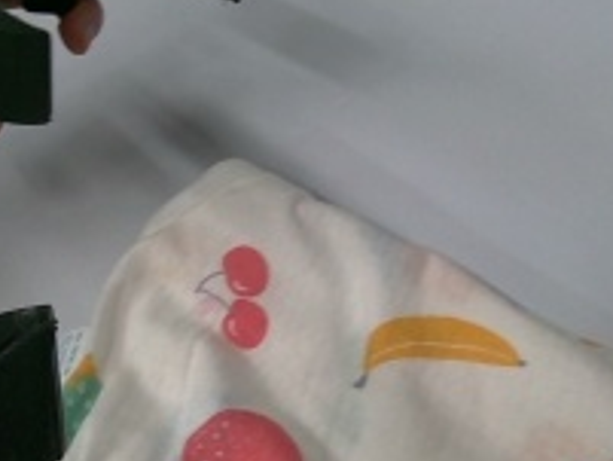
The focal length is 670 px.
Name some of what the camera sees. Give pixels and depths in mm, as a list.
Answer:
- cloth (343, 428): 179 mm

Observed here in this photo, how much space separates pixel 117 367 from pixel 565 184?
15.0 cm

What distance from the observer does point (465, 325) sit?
7.08 inches

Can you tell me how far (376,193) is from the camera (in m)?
0.237

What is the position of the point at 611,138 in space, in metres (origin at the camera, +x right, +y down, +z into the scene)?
(0.099, -0.029, 0.216)

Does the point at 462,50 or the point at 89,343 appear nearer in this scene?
the point at 89,343

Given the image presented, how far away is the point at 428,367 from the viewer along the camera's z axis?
17.7cm

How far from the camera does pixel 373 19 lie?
293 millimetres

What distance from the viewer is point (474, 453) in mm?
162

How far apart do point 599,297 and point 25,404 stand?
159mm

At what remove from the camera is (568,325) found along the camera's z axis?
0.604 ft

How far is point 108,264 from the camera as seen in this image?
260 millimetres

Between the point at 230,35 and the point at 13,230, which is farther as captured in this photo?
the point at 230,35

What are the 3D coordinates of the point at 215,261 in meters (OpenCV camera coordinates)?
(-0.028, 0.010, 0.202)

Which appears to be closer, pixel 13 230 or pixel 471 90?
pixel 471 90

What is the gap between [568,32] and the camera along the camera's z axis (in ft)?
0.823

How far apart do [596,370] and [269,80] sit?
186 mm

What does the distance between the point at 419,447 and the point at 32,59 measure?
128 mm
